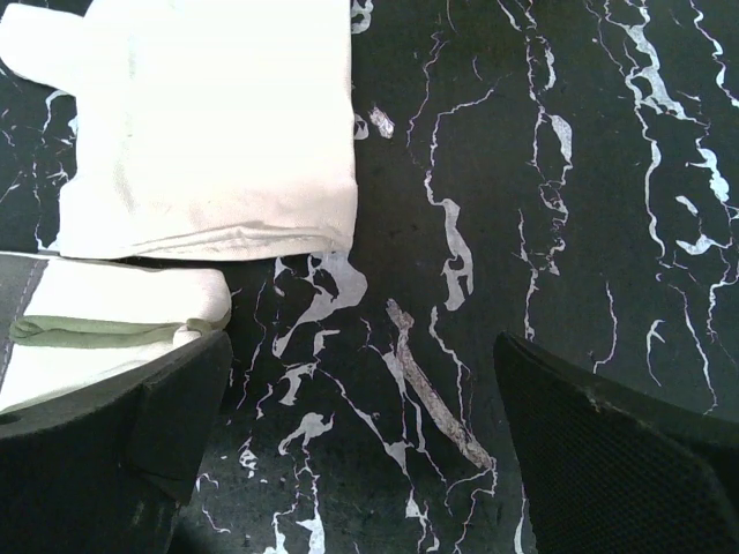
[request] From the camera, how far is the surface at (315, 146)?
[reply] 0.208 m
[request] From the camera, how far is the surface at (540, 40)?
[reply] 0.240 m
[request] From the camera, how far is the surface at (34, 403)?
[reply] 0.166 m
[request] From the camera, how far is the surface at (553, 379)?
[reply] 0.103 m
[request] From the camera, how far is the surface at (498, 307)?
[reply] 0.190 m
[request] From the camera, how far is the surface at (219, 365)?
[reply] 0.140 m
